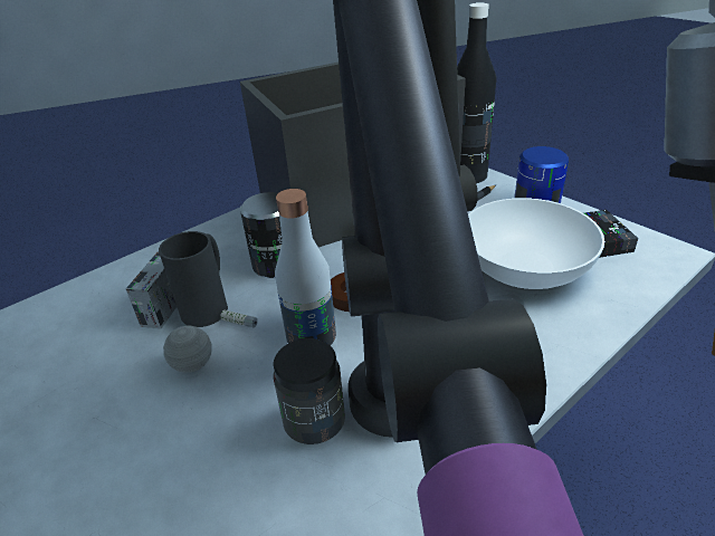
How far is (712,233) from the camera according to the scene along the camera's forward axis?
77.69 inches

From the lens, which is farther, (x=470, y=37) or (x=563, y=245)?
(x=470, y=37)

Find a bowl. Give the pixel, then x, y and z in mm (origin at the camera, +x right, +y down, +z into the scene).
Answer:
(534, 242), at (273, -39, 844)

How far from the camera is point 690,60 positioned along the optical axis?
0.22 m

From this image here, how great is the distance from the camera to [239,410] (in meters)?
0.62

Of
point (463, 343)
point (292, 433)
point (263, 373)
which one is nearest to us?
point (463, 343)

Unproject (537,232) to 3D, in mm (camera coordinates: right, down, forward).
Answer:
(279, -54, 848)

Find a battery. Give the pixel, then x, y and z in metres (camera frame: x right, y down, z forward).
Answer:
(239, 318), at (-0.158, 0.068, 0.734)

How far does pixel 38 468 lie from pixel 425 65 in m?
0.56

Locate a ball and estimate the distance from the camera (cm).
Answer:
[187, 348], 64.3 cm

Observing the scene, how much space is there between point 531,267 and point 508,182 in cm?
27.1

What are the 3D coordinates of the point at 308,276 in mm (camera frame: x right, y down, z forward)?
(-51, 9, 576)

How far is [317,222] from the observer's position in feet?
2.81

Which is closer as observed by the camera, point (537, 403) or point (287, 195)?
point (537, 403)

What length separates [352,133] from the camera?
0.46m

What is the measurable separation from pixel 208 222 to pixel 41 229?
1672mm

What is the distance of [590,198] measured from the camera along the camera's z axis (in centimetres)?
222.2

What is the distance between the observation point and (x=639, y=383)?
1445 mm

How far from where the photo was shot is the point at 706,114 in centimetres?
22.3

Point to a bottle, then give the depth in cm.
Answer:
(477, 95), 92.4 cm

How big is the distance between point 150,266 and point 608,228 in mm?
672
